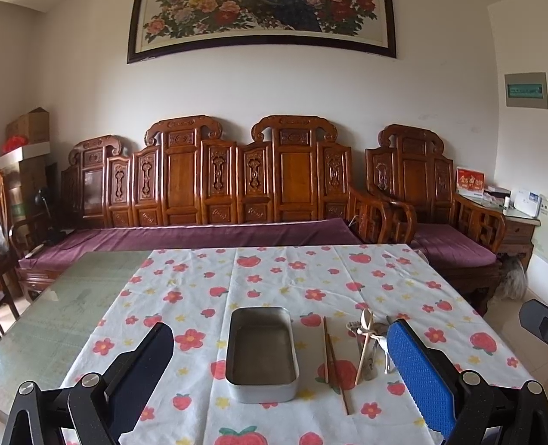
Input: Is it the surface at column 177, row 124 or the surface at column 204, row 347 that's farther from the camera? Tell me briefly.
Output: The surface at column 177, row 124, by depth.
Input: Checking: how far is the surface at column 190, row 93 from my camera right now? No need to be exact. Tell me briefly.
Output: 5 ft, roughly.
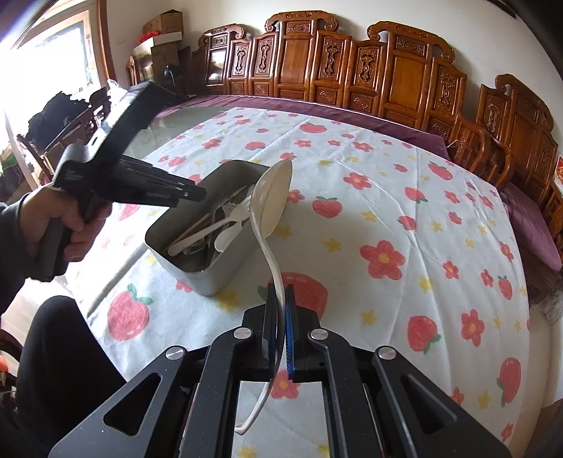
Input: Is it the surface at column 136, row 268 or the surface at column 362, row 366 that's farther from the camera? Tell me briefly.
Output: The surface at column 136, row 268, by depth.
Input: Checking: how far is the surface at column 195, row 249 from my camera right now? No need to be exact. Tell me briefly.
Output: 1 ft, roughly.
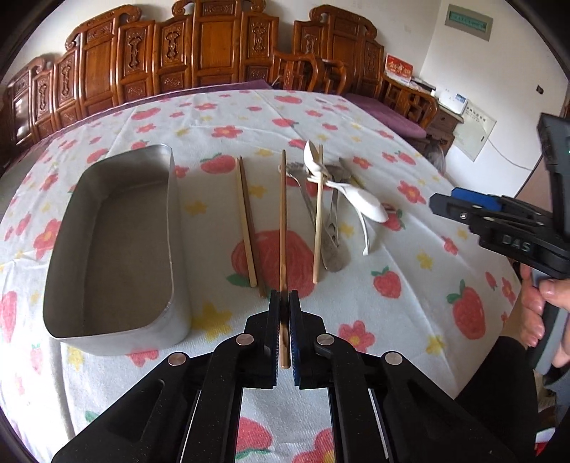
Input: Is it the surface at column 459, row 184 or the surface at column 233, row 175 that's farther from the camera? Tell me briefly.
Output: The surface at column 459, row 184, by depth.
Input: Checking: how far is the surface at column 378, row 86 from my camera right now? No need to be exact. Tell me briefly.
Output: 4 ft, roughly.
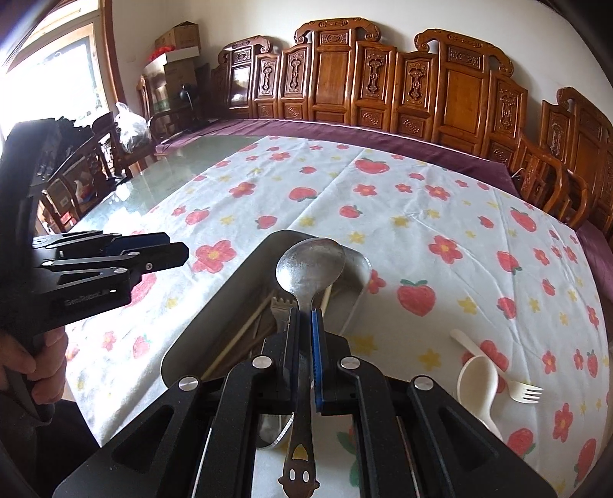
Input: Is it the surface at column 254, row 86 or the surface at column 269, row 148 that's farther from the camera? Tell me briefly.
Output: The surface at column 254, row 86, by depth.
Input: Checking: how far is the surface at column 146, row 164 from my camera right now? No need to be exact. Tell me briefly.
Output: 5 ft, roughly.
